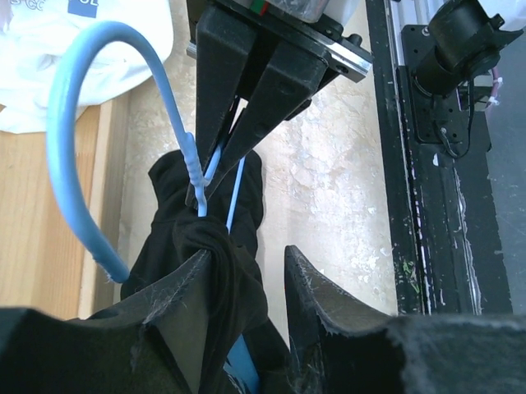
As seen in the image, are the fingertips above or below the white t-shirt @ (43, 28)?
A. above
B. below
B
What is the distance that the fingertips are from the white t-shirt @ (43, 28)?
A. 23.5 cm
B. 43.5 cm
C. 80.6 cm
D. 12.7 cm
B
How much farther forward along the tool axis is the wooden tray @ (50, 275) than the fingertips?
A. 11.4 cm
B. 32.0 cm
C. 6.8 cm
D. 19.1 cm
A
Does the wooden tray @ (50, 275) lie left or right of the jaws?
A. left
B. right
A
